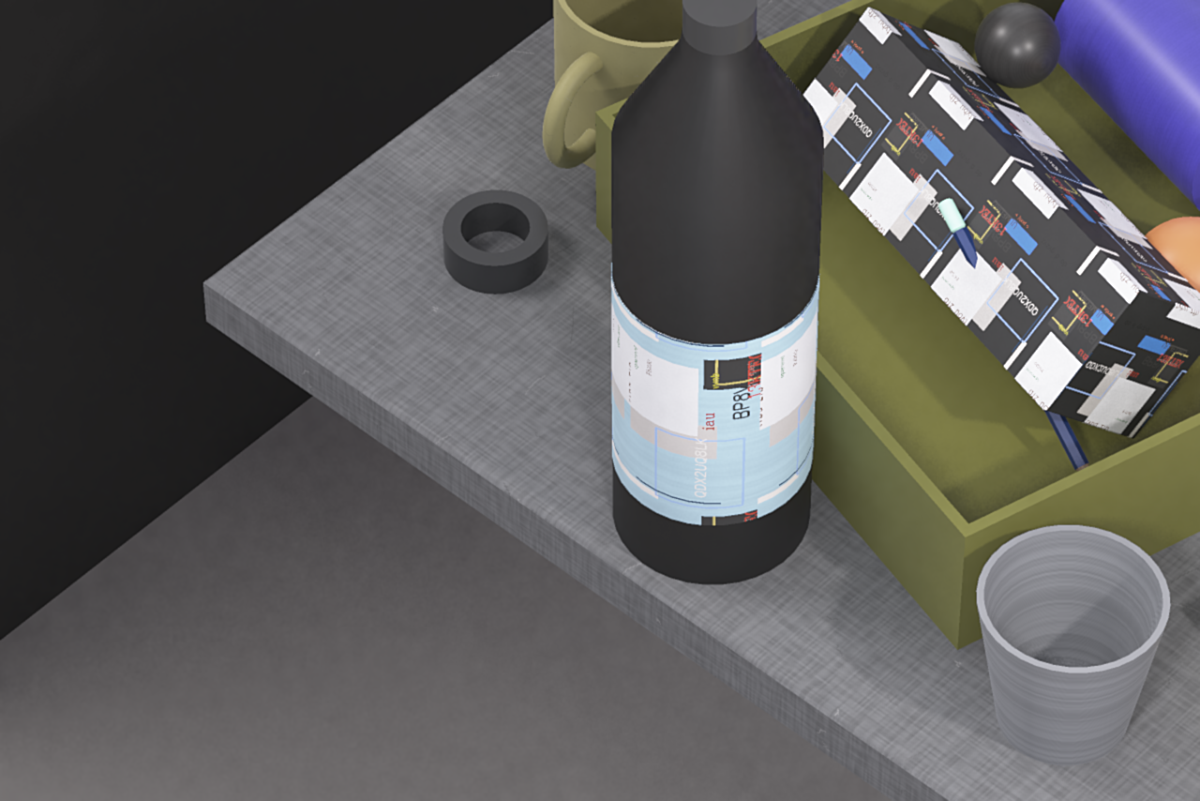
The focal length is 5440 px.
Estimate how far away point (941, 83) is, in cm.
244.9
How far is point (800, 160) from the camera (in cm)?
222.2
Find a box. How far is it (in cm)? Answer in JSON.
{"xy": [1022, 218], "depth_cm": 240.6}
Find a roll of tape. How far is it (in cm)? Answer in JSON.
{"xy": [495, 264], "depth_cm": 249.0}
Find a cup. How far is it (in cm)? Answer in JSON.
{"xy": [1069, 639], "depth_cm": 234.2}
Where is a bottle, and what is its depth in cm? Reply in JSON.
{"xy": [714, 304], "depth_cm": 225.2}
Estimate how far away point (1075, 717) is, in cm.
228.3
